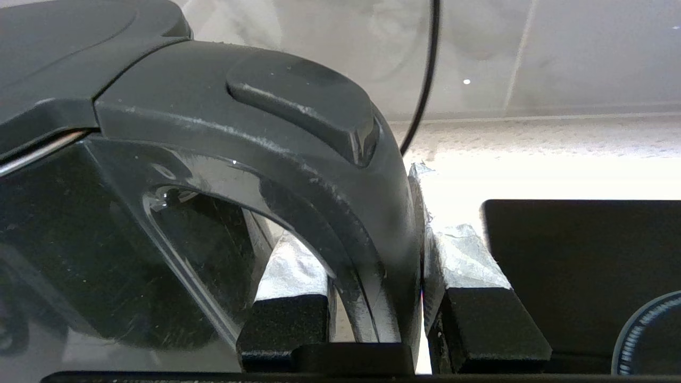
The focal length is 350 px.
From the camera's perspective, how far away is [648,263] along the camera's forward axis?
279 mm

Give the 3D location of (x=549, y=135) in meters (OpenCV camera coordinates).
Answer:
(0.210, -0.060, 0.347)

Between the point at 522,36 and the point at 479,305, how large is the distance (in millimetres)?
281

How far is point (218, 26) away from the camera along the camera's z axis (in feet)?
0.997

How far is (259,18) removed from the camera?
0.294 meters

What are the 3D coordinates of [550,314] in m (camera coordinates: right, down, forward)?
(0.162, 0.092, 0.267)

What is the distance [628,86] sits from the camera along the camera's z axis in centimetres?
30.2

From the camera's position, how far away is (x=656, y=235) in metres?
0.292

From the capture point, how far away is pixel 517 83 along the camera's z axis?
31.4 cm

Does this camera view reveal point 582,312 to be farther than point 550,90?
No

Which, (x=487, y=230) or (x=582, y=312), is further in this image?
(x=487, y=230)

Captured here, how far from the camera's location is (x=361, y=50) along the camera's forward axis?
0.306 m

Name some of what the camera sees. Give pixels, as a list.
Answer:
- electric kettle (159,213)

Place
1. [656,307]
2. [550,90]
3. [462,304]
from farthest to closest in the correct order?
[550,90] > [656,307] > [462,304]

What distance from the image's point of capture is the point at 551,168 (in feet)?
1.148

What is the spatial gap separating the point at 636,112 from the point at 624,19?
10.2 cm

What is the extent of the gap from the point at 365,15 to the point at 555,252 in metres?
0.256

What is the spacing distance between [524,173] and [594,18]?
0.145 m
